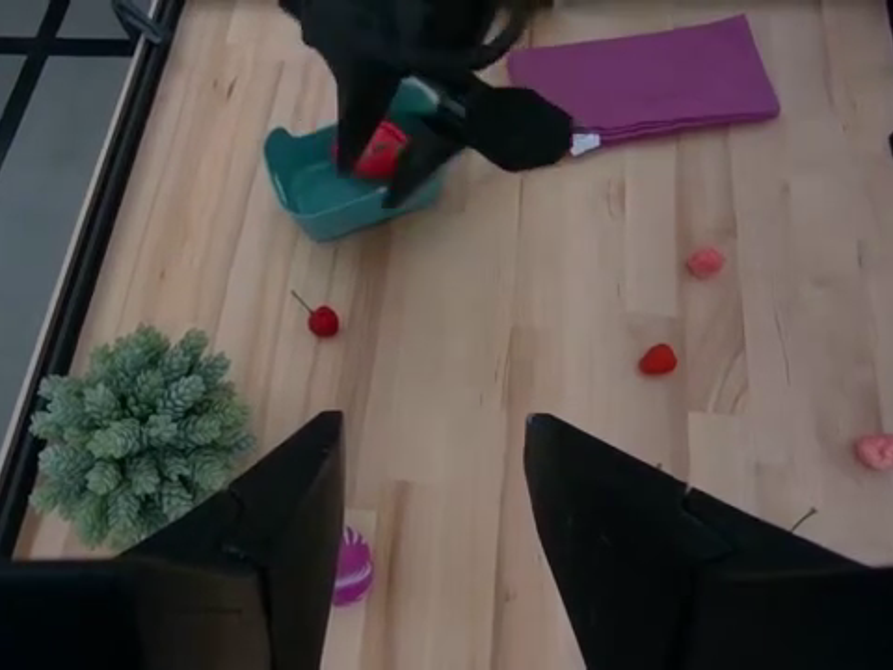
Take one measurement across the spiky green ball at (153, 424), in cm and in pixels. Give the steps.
Real size ~ 13.7 cm
Edges: (34, 494), (225, 382)
Apparent size = sqrt((225 - 34)**2 + (494 - 382)**2) = 221 px
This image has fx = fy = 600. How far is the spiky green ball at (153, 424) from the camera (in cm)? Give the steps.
Distance = focal length * real size / apparent size = 600 * 13.7 / 221 = 37.2 cm
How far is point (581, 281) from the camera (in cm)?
51.0
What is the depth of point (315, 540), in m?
0.081
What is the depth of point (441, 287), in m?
0.521
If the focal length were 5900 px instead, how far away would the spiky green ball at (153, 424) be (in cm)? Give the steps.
Distance = focal length * real size / apparent size = 5900 * 13.7 / 221 = 365.7 cm
